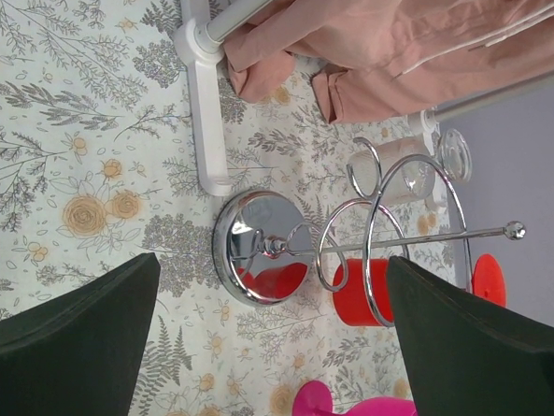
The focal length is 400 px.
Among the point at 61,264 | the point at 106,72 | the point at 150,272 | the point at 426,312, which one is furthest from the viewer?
the point at 106,72

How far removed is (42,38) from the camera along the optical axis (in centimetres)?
38.3

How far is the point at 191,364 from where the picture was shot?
433 mm

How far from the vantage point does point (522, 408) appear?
2.64 inches

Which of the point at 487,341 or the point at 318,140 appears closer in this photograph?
the point at 487,341

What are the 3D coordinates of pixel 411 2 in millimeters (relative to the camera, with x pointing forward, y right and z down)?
(422, 142, -217)

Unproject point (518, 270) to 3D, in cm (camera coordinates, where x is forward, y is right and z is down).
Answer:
(81.4, 49.6, 12.8)

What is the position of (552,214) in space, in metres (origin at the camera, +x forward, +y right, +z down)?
(0.774, 0.538, 0.013)

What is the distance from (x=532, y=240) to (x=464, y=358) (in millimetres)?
854

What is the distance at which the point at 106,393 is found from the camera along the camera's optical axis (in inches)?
4.07

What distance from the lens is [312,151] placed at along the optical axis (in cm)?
60.4

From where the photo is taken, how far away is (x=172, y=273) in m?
0.434

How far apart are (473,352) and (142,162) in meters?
0.401

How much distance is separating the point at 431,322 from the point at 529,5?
46.0cm

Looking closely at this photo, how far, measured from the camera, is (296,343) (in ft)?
1.744

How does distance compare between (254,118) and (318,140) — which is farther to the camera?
(318,140)

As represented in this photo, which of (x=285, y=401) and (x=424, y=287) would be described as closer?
(x=424, y=287)

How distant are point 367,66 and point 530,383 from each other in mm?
550

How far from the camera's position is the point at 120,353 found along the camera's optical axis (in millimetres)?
112

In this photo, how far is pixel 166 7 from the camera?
0.477 m

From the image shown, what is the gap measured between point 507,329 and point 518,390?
0.046ft

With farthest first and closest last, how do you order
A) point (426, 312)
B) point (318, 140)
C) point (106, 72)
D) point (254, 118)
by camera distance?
point (318, 140), point (254, 118), point (106, 72), point (426, 312)

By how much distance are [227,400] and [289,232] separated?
0.213m
